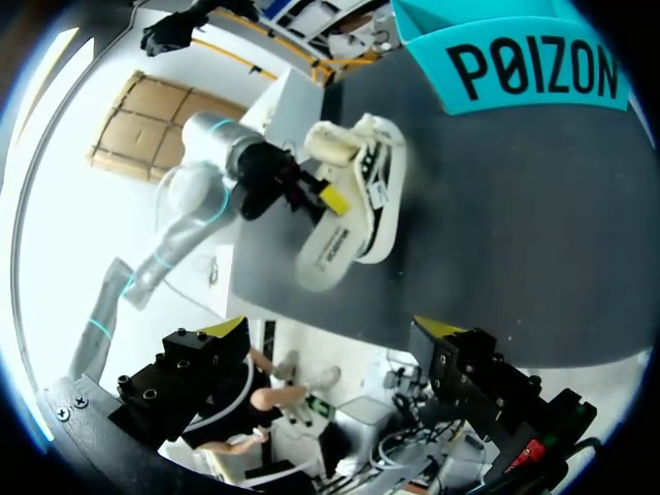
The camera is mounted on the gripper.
Prompt: So how far away from us is the shoe located at 356,206 in this picture? Answer in inches. Answer in a sentence.
Response: In camera coordinates, the shoe located at 356,206 has a depth of 11.6 inches.

Prompt: Which is further into the scene, the spot at 365,124 or the spot at 230,253? Answer in a sentence.
Response: Between the spot at 365,124 and the spot at 230,253, the object deeper in the scene is the spot at 230,253.

Prompt: What depth would a depth sensor at the camera report for the spot at 319,299? Answer in inches. Answer in a sentence.
Response: The spot at 319,299 has a depth from the camera of 15.9 inches.

Prompt: How long would a straight line from the shoe located at 356,206 to the spot at 253,278 be? Answer in inches. Answer in a sentence.
Response: A straight line from the shoe located at 356,206 to the spot at 253,278 would be 17.9 inches long.

Prompt: So how far away from us is the spot at 473,221 in this picture? Answer in inches. Answer in a sentence.
Response: Along the camera's viewing axis, the spot at 473,221 is 9.2 inches out.

Prompt: Camera-to-spot at 406,369 range? Answer in inches. Answer in a sentence.
Response: In camera coordinates, the spot at 406,369 has a depth of 31.2 inches.

Prompt: Please tell me whether the spot at 167,287 or the spot at 253,278 is farther from the camera. Answer in a sentence.
Response: When the spot at 167,287 and the spot at 253,278 are compared by camera distance, the farther is the spot at 167,287.

